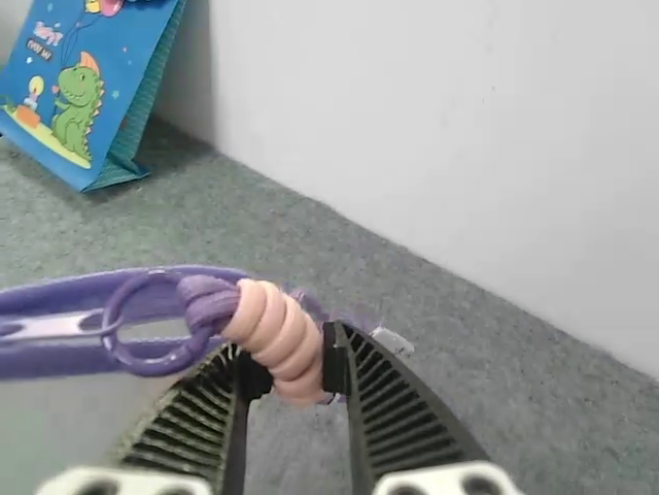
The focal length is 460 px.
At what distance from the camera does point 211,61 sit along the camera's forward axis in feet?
1.615

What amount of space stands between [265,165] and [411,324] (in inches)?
9.90

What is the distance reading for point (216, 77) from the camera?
19.76 inches

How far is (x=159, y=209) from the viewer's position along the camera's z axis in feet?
1.648

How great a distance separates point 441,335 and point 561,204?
15.2cm

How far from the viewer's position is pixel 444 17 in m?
0.354

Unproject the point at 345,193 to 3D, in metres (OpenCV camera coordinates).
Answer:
(0.007, -0.059, 0.500)

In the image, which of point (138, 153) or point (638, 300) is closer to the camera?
point (638, 300)

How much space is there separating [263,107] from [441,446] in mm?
460

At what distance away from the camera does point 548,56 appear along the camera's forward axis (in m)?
0.333

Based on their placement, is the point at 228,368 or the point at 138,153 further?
the point at 138,153

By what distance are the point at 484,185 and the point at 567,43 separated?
0.420 feet

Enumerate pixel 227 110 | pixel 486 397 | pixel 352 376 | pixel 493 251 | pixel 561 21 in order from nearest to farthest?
pixel 352 376, pixel 561 21, pixel 486 397, pixel 493 251, pixel 227 110

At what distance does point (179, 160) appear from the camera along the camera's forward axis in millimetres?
566

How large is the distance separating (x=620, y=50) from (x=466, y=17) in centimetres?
10.7

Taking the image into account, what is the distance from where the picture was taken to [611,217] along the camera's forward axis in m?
0.374

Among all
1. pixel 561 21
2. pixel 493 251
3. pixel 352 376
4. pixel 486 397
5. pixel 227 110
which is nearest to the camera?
pixel 352 376

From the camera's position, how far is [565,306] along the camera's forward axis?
17.39 inches

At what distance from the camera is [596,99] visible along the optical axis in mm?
333

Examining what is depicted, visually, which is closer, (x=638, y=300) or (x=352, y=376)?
(x=352, y=376)

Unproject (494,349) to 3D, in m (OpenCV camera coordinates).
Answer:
(0.139, 0.090, 0.417)

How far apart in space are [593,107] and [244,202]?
34.8cm

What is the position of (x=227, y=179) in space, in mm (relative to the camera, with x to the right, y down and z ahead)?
(-133, -80, 548)
